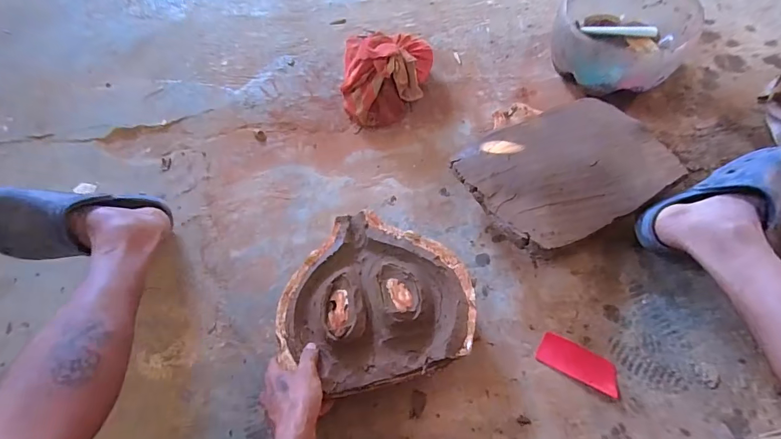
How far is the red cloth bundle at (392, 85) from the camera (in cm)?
77.5
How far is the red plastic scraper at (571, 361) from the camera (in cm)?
56.5
